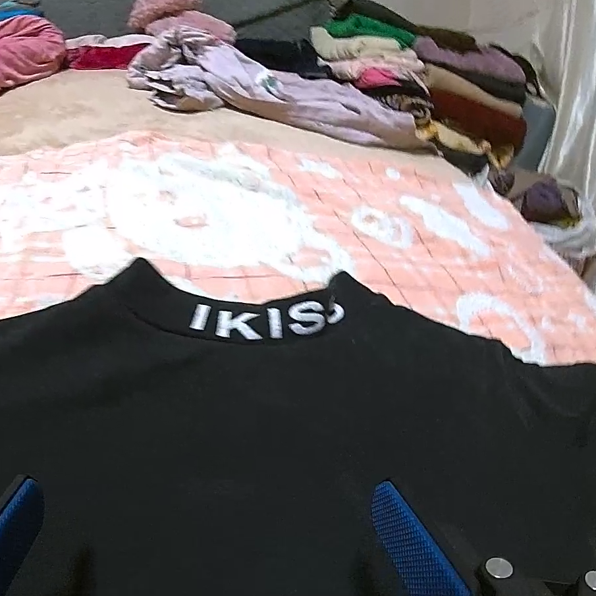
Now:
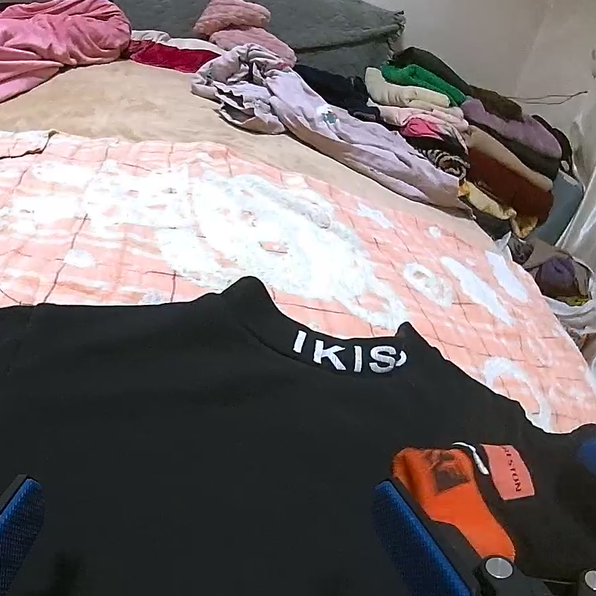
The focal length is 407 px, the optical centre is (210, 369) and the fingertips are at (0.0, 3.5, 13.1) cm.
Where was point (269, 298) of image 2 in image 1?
[161, 278]
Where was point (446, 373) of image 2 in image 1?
[398, 321]
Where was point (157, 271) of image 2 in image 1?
[57, 274]
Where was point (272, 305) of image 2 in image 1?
[167, 284]
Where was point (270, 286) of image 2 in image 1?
[182, 263]
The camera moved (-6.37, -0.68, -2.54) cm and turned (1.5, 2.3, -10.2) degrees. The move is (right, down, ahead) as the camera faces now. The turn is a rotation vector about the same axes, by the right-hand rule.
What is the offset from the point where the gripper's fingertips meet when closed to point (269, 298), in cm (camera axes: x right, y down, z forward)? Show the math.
Same point in image 1: (161, 278)
Lens distortion: small
Corrected for the turn = (161, 278) rotated by (-1.5, -2.3, 10.2) degrees = (161, 280)
Disparity in x = 161 − 269 = -108 px
Pixels from centre = 161 − 210 = -49 px
Depth = (focal length × move right − pixels from centre × move ahead) / disparity = (407 × (-6.37) − (-49) × (-2.54)) / (-108) = (-2592.59 − 124.46) / (-108) = -2717.05 / (-108) = 25.2 cm
Right of the camera = (x − centre x) × depth / focal length = (269 − 210) × 25.2 / 407 = 3.7 cm
Down from the camera = (y − centre y) × depth / focal length = (298 − 369) × 25.2 / 407 = -4.4 cm
Offset = (right, down, depth) − fingertips = (3.7, -4.4, 25.2) − (0.0, 3.5, 13.1) = (3.7, -7.9, 12.1) cm
Would closing now pinch that exact spot? no
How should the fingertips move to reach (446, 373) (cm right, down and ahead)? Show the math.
Same point in image 1: (398, 321)
Lens distortion: too large to triangulate
Depth ≈ 26.3 cm
Right of the camera ≈ 17.4 cm
Down from the camera ≈ 0.3 cm
Offset = (right, down, depth) − fingertips = (17.4, 0.3, 26.3) − (0.0, 3.5, 13.1) = (17.4, -3.2, 13.2) cm
Would closing now pinch that exact spot? no
